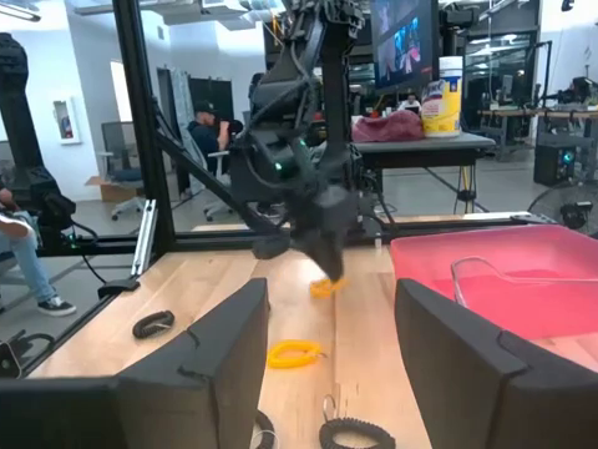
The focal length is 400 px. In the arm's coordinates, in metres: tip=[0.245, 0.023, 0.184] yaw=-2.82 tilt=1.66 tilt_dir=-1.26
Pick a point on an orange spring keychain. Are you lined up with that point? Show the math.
Orange spring keychain: at (279, 362)
Where the gripper would land if lowered straight down: below the image
Error right in the image ≈ -0.040 m
Error up in the image ≈ 0.268 m
Image right, in the arm's axes = (cos(yaw), sin(yaw)) = (cos(-2.82), sin(-2.82)) = (-0.949, -0.316)
Image up, in the arm's axes = (-sin(yaw), cos(yaw)) = (0.316, -0.949)
Move = error right · image right + error up · image up = -0.040 · (-0.949, -0.316) + 0.268 · (0.316, -0.949) = (0.123, -0.242) m
Target = tip + move = (0.245, 0.023) + (0.123, -0.242) = (0.368, -0.219) m
Distance to move = √(0.123² + (-0.242)²) = 0.271 m
Lined up (within 0.02 m)? 0.271 ≥ 0.02, so no
